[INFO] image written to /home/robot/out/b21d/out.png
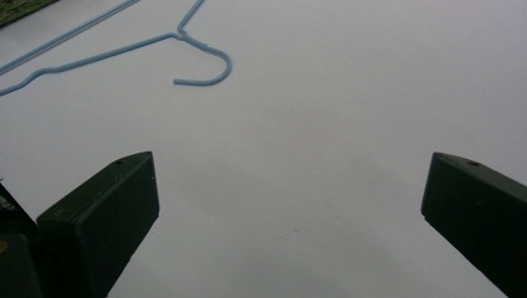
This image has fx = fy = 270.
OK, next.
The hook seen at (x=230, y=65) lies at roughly 27.4 cm from the camera.
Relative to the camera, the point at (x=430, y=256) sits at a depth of 17.3 cm.
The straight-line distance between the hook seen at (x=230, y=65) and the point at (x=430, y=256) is 23.2 cm.
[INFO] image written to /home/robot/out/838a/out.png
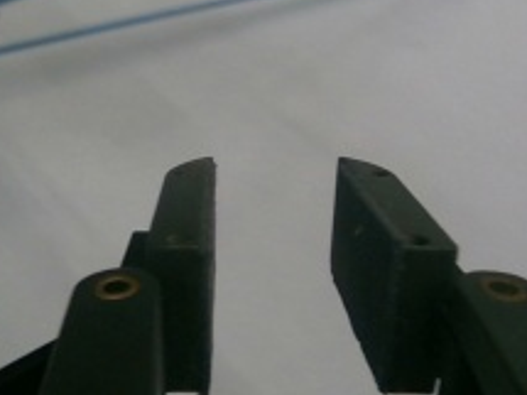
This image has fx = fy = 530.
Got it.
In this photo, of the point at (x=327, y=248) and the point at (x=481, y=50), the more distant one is the point at (x=481, y=50).
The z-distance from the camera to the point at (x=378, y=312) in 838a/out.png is 8.2 cm.
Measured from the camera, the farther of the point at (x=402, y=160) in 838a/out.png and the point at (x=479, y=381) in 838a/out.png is the point at (x=402, y=160) in 838a/out.png.
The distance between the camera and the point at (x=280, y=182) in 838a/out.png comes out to 22.7 cm.
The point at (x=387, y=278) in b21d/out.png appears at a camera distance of 16.7 cm.
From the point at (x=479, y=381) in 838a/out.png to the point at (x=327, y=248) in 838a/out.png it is 14.7 cm.
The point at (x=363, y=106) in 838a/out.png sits 24.8 cm from the camera.
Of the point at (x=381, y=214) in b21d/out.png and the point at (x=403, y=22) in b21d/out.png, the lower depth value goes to the point at (x=381, y=214) in b21d/out.png.
